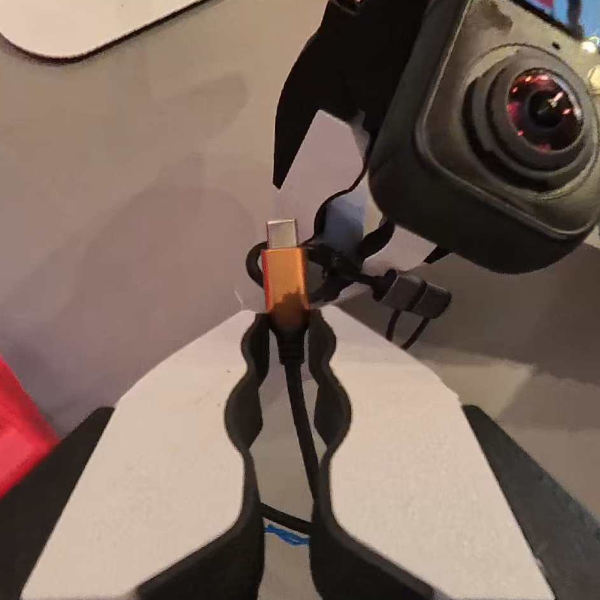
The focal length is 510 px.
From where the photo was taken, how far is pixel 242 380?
0.098m

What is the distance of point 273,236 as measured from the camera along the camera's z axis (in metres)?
0.137

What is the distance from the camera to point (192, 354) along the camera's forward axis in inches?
4.19

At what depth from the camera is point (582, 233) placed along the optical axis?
0.098 m

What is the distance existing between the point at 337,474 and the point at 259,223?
220 millimetres

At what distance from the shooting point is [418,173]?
0.311 ft

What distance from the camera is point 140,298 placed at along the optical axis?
0.812 feet

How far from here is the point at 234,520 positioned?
6.9cm

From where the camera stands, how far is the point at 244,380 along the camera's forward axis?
9.8 cm

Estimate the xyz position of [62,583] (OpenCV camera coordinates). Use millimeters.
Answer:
(-30, 36, 60)

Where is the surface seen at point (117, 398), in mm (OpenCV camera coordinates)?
(-82, 46, 224)

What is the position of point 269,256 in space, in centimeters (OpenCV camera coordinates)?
(-0.8, -1.0, 13.6)

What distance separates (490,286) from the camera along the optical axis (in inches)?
12.42
